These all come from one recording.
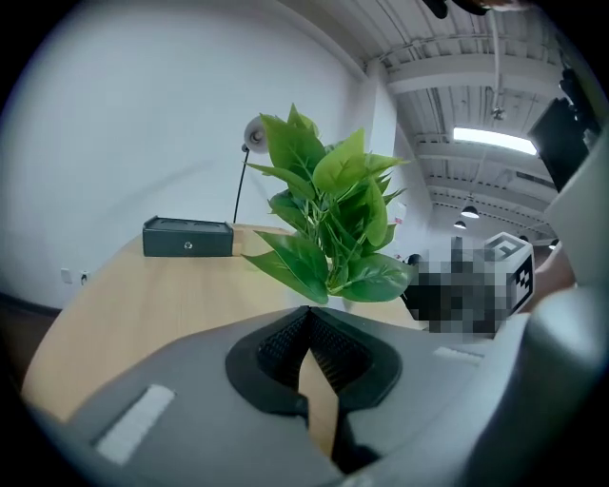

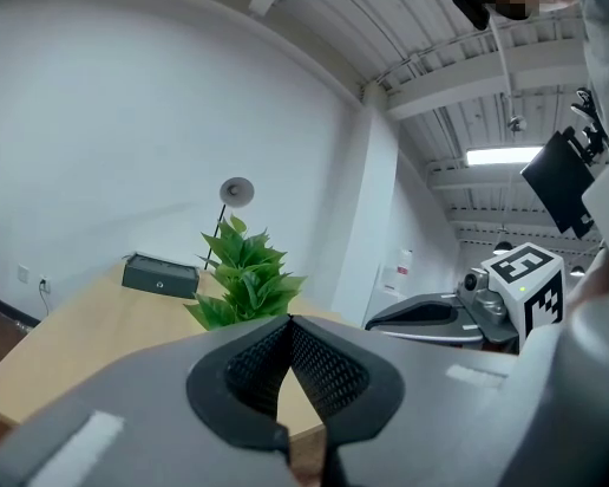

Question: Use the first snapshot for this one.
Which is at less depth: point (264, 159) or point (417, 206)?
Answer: point (264, 159)

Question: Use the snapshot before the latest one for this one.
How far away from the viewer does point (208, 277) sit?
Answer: 0.261 m

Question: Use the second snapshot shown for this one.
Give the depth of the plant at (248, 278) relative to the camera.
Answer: 0.258 m

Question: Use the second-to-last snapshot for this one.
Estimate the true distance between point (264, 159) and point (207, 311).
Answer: 0.892 m

